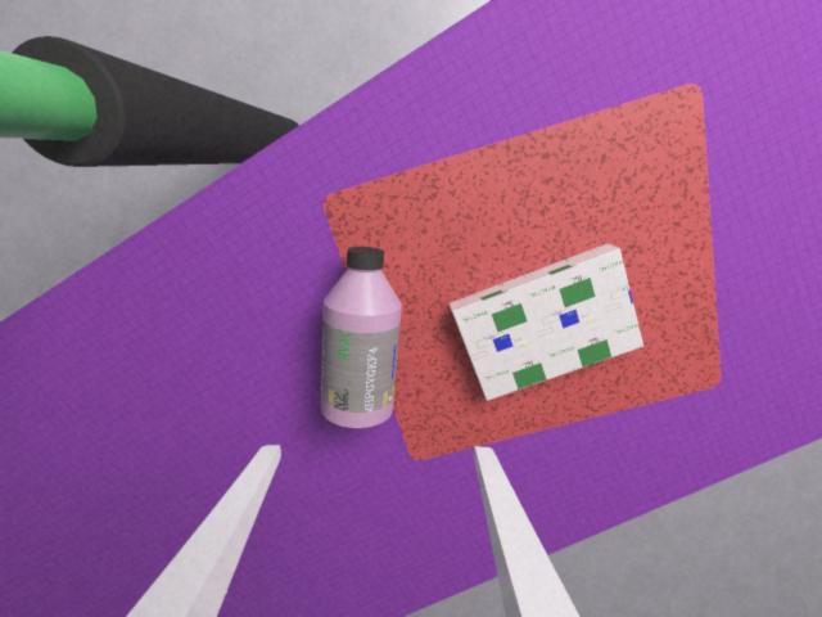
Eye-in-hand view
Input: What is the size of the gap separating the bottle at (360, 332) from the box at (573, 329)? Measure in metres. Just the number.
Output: 0.045
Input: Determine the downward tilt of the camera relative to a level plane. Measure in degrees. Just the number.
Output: 71
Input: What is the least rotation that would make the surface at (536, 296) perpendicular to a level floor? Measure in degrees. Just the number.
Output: 90
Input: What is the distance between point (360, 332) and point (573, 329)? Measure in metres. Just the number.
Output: 0.188
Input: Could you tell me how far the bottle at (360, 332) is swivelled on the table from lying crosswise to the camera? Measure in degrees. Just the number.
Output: 85
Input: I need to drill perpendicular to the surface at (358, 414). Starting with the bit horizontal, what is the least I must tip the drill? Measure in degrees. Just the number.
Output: 82
